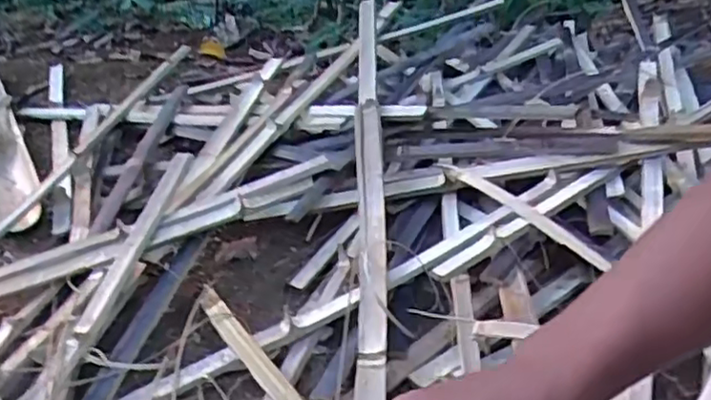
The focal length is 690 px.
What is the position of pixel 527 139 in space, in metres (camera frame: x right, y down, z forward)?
(0.259, -0.091, 1.053)

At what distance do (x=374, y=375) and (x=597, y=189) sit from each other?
417 millimetres

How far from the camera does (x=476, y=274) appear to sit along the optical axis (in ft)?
3.182

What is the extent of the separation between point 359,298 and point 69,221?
22.51 inches

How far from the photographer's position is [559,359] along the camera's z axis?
15.02 inches

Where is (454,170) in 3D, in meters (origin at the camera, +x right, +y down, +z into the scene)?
(0.147, -0.044, 1.030)

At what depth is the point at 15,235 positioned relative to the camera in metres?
1.155

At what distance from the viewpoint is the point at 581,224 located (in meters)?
1.008

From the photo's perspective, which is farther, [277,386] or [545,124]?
[545,124]

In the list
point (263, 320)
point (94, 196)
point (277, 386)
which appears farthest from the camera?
point (94, 196)

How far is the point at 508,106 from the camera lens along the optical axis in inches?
41.73

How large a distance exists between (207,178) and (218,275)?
206mm

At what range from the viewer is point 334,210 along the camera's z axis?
1.086m

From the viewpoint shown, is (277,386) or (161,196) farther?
(161,196)

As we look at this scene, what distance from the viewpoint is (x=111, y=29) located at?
225.8 cm

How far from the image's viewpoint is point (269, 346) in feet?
2.855

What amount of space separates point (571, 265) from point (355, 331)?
0.322m

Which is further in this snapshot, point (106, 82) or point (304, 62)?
point (106, 82)

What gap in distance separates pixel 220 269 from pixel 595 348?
76.6cm

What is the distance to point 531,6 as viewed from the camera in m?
2.235

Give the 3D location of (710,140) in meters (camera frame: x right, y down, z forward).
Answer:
(0.486, -0.081, 0.964)

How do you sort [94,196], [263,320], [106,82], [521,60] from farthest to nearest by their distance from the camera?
[106,82]
[521,60]
[94,196]
[263,320]

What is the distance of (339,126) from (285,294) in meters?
0.330
